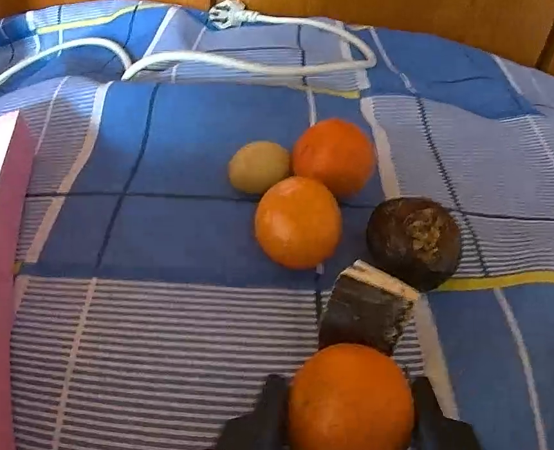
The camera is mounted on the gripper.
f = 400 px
In this picture, how far from the camera is point (61,407)? Answer in inches. Just the number.
4.3
What depth does the camera see point (31,234) at? Answer in inches. Just the number.
6.5
Report the depth value at point (311,26). Answer in inches. Just the number.
12.8
Depth reading at point (354,432)? Answer in inches. Just the number.
3.2
Depth estimate for point (368,355), please. Answer in inches. Just the number.
3.8
What distance separates point (544,282) from the camera? Answer in inches. Just the number.
6.0
depth of point (396,221)
Answer in inches. Just the number.
5.9
How long would a straight line from point (354,432) to point (368,355) be? Answer in inches. Just the number.
0.8
